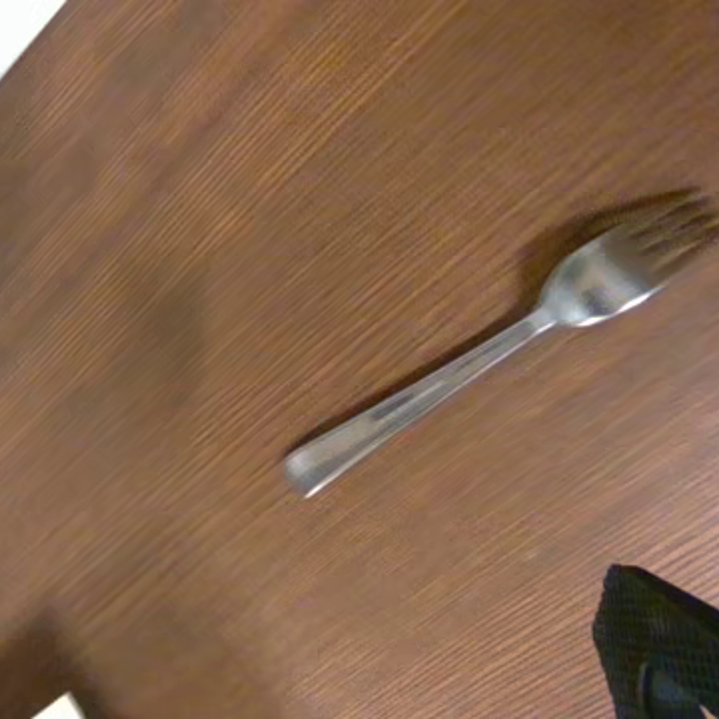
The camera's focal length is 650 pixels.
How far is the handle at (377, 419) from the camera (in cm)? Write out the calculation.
Physical size ≈ 10.8 cm
Opposite edges: (293, 480), (511, 325)
Apparent size = √((511 − 293)² + (480 − 325)²) = 267 px
Distance = focal length × physical size / apparent size = 650 × 10.8 / 267 = 26.3 cm
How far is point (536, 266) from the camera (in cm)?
24.7
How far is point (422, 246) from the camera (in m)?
0.260
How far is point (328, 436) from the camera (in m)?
0.270
